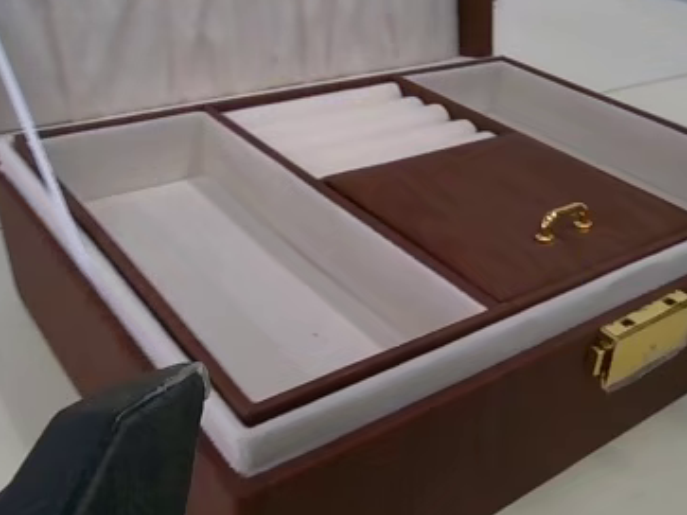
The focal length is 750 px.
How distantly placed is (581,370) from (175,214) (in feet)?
0.497

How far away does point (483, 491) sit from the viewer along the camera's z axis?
17.8cm

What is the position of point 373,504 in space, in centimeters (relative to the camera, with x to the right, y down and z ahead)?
(0.6, 5.1, 15.2)

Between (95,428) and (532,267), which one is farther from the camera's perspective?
(532,267)

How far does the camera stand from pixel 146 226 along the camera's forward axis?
260 mm

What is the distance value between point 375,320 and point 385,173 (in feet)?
0.184

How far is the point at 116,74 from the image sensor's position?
0.285 metres

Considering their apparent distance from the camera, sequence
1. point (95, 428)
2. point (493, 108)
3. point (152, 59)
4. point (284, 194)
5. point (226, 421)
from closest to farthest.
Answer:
point (95, 428)
point (226, 421)
point (284, 194)
point (152, 59)
point (493, 108)

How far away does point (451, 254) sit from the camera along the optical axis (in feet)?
0.624

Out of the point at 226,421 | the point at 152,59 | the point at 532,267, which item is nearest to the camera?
the point at 226,421

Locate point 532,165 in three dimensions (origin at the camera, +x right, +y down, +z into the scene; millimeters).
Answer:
(62, -30, 242)

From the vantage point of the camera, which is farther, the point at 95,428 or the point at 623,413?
the point at 623,413

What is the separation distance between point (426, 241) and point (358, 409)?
0.219 ft

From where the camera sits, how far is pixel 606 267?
186 millimetres

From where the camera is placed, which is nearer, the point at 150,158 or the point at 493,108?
the point at 150,158

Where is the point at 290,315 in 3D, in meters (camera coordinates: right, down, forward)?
(-0.015, 0.017, 0.215)

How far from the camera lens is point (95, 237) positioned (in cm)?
19.4

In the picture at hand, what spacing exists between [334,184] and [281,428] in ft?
0.358

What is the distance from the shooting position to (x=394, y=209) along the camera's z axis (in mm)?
213

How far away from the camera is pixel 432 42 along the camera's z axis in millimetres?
369

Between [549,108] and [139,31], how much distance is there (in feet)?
0.574

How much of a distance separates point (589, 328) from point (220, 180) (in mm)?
152

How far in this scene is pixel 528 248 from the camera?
0.633 feet
